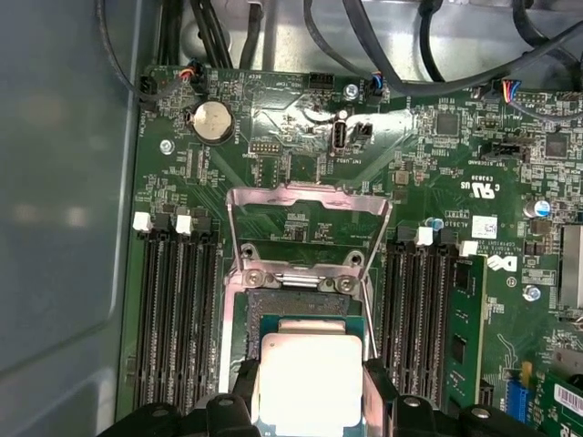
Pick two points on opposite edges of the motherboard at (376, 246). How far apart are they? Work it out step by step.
Real size ≈ 22.6 cm
Opposite edges: (131, 242), (577, 251)
Size in the image = √((577 − 131)² + (251 − 242)²) = 446 px
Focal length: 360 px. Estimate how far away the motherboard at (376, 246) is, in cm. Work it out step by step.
Distance = focal length × real size ÷ size in the image = 360 × 22.6 ÷ 446 = 18.2 cm
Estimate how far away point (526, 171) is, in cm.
18.8
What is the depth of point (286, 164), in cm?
18.9
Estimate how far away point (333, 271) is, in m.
0.184
